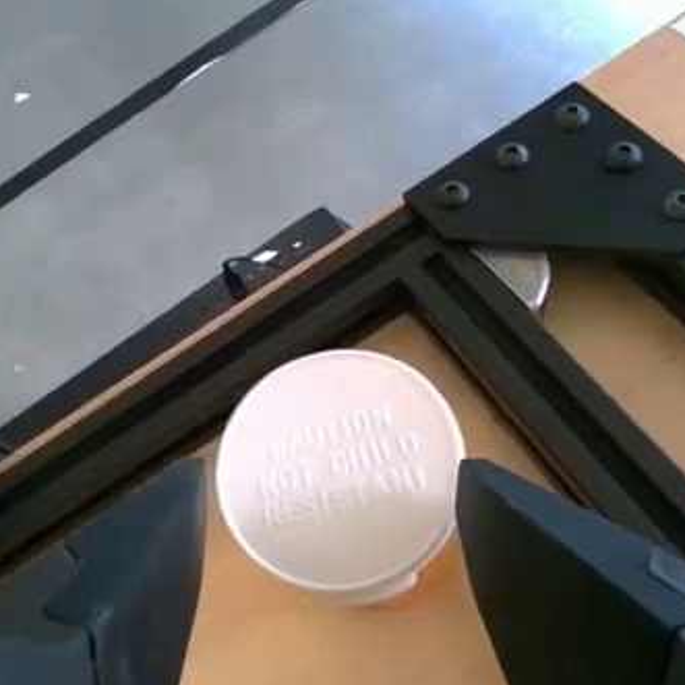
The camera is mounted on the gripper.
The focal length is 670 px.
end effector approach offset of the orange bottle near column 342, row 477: 0.9 cm
